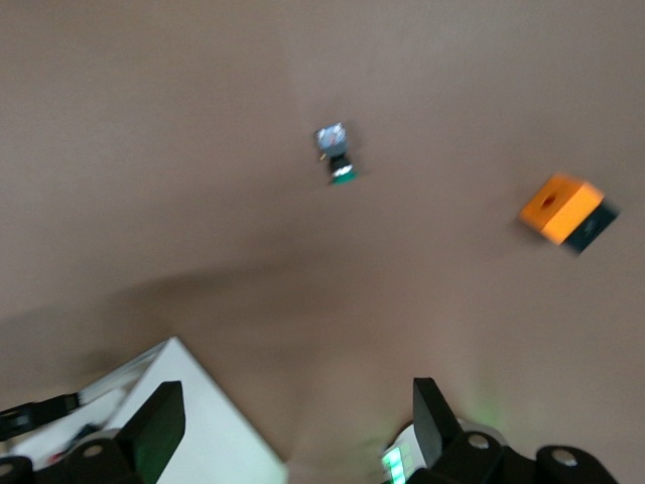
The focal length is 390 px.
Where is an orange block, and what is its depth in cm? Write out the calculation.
Pixel: (558, 210)
Opposite edges: (541, 188), (595, 238)
Size in pixels = √((595 - 541)² + (238 - 188)²) = 74 px
True size ≈ 9.7 cm
Depth = focal length · true size / size in pixels = 390 · 9.7 / 74 = 51.1 cm
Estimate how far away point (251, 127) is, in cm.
55.4
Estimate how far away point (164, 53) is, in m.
0.527
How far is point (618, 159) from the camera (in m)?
0.538
